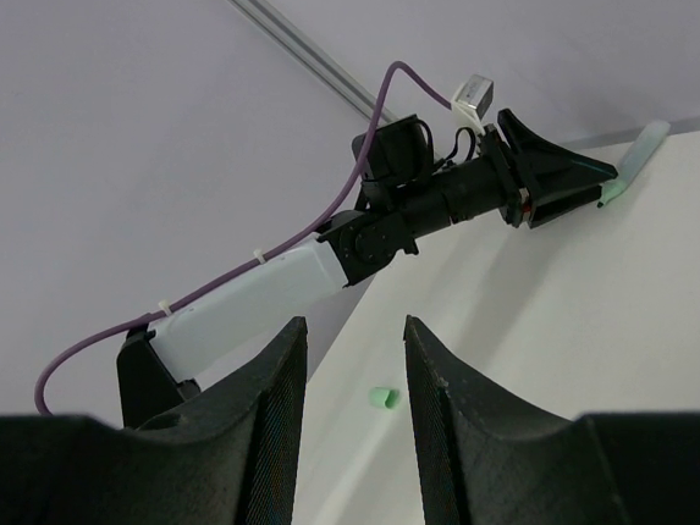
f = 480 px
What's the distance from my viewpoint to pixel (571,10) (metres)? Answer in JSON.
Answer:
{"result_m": 0.443}
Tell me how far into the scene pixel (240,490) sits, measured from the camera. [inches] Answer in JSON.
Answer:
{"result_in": 2.6}
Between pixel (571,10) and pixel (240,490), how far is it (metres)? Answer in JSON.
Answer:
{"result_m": 0.516}
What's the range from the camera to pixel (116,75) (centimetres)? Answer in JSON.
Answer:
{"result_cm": 70.4}
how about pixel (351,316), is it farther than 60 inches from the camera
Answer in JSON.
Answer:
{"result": false}
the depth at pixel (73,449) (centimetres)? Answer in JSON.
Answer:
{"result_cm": 3.5}
